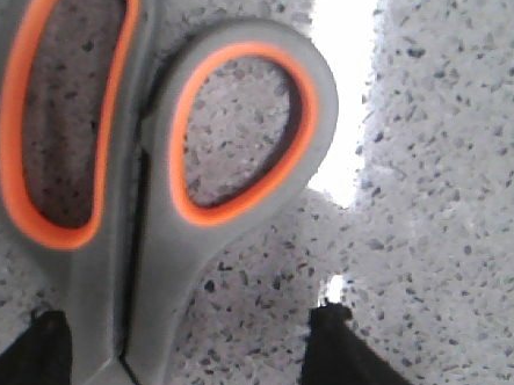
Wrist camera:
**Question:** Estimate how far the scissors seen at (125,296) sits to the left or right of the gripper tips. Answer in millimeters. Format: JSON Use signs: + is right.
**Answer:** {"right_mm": -15}

